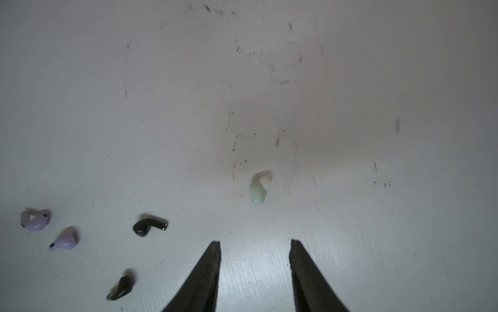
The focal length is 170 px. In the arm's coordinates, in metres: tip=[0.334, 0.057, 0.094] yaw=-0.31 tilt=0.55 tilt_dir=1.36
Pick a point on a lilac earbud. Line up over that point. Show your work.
Lilac earbud: pixel (66, 242)
Going straight down, the gripper lands at: (258, 210)
Gap right in the image ≈ -0.200 m
Gap up in the image ≈ -0.031 m
Image right, in the arm's axes = (cos(yaw), sin(yaw)) = (cos(-0.31), sin(-0.31)) = (0.952, -0.305)
Image up, in the arm's axes = (-sin(yaw), cos(yaw)) = (0.305, 0.952)
Move = gap right × image right + gap up × image up = -0.200 × (0.952, -0.305) + (-0.031) × (0.305, 0.952) = (-0.200, 0.031) m
Goal = tip + move = (0.334, 0.057) + (-0.200, 0.031) = (0.134, 0.088) m
Length of the move = √((-0.200)² + 0.031²) = 0.202 m
Already lined up (within 0.02 m)? 0.202 ≥ 0.02, so no
